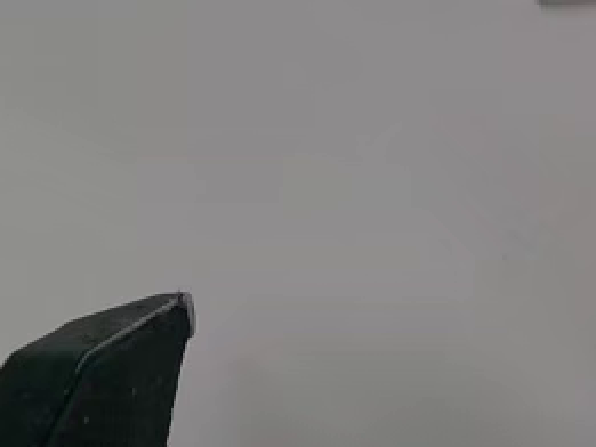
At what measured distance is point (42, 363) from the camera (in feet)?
0.256

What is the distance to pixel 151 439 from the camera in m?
0.092

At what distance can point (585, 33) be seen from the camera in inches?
7.85

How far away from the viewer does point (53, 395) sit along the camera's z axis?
7.3 cm

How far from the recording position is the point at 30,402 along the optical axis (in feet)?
0.240
